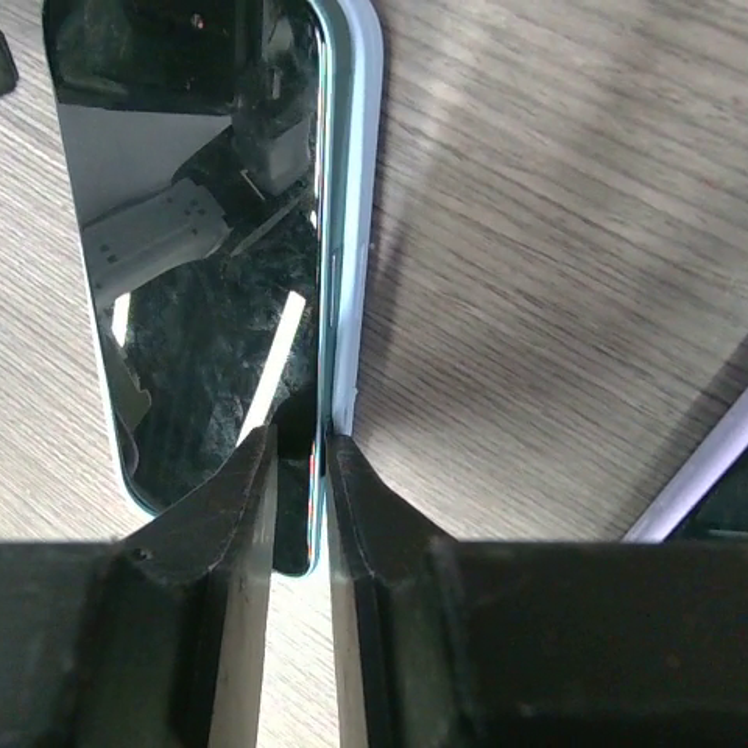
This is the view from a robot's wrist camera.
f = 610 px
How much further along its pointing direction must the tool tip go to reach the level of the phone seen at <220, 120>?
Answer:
3.5 centimeters.
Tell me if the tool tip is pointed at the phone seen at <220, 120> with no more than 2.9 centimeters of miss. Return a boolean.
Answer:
False
